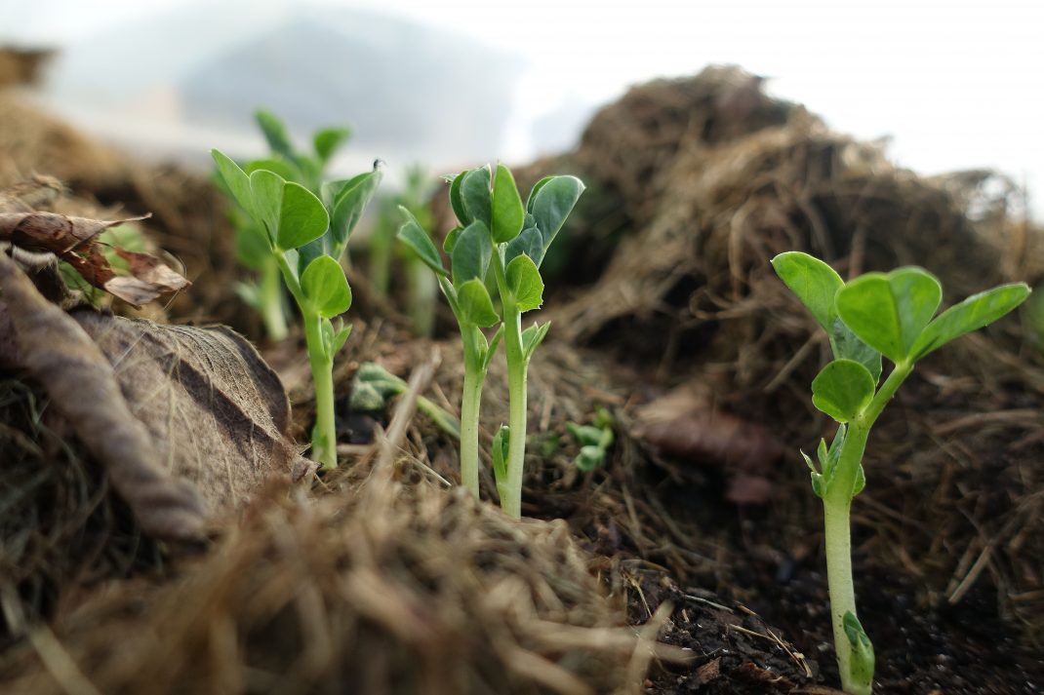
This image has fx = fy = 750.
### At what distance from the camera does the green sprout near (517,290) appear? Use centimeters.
Depth: 16.4cm.

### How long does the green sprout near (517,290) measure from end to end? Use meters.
0.076m or so.

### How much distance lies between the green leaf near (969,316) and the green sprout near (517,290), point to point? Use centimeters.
I get 9.0cm.

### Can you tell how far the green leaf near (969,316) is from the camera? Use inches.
Roughly 5.7in from the viewpoint.

